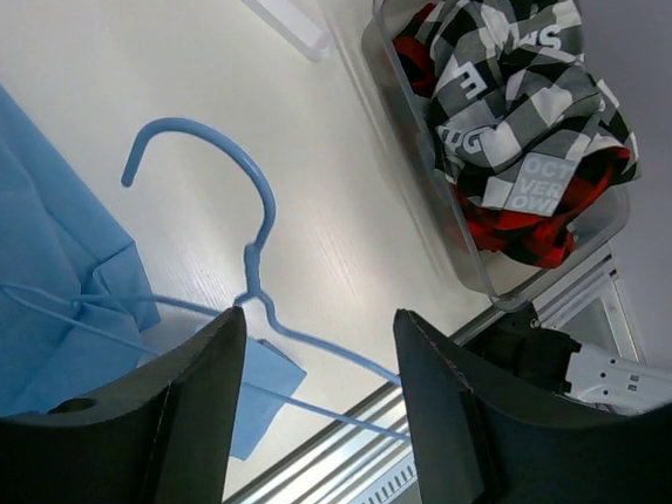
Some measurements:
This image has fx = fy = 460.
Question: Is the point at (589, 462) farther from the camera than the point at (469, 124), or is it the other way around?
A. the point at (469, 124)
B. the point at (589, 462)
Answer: A

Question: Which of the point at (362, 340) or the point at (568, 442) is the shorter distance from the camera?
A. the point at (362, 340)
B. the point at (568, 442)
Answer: B

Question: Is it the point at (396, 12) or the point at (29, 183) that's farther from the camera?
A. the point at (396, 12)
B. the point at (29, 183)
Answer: A

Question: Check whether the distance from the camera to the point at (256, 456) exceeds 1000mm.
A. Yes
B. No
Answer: B

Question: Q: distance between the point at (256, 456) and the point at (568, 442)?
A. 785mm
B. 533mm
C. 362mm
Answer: B

